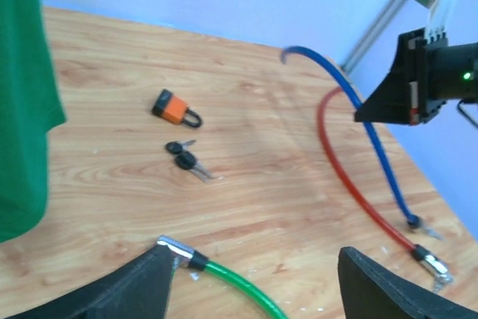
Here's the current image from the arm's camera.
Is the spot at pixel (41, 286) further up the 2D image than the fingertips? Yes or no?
no
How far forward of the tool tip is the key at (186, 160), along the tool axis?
approximately 27.1 cm
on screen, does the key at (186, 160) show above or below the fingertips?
above
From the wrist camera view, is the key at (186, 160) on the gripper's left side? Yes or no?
yes
